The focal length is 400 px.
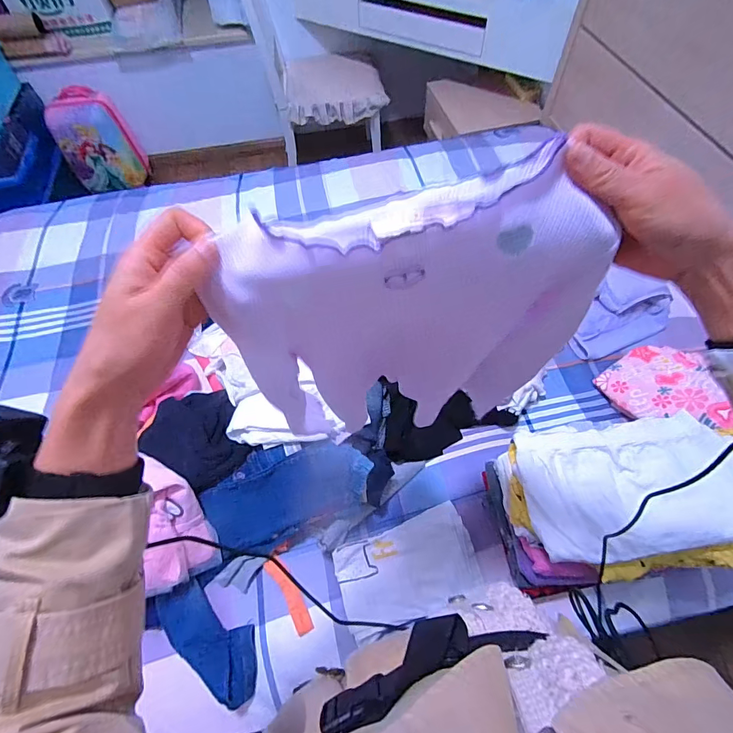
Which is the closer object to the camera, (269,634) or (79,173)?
(269,634)

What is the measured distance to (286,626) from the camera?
73.0 cm

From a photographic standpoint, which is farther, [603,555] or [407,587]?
[407,587]

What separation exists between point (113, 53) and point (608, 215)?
2.495m

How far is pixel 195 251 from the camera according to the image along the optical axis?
234 millimetres

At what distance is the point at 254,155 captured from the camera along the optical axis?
2.369 m

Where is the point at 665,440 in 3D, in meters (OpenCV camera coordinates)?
(0.502, 0.124, 0.667)

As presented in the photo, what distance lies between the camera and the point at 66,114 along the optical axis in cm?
188.5

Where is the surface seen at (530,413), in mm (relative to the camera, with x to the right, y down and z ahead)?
(381, 107, 926)

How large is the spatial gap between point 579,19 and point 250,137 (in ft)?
5.642

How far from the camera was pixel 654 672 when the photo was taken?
238mm

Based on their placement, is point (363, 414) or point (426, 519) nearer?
point (363, 414)

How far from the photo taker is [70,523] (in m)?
0.226

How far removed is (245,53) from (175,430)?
2.103 m

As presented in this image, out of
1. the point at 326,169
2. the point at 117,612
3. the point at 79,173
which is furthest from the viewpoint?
the point at 79,173

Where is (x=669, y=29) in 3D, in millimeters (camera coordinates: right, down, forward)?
(772, -860, 996)

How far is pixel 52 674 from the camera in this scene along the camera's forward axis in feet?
0.707

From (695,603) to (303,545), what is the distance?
73.7 centimetres

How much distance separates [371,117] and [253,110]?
828 mm

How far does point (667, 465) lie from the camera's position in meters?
0.650

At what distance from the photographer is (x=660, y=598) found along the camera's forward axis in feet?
2.398

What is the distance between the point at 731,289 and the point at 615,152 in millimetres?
110

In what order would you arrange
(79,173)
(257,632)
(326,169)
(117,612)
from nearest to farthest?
1. (117,612)
2. (257,632)
3. (326,169)
4. (79,173)
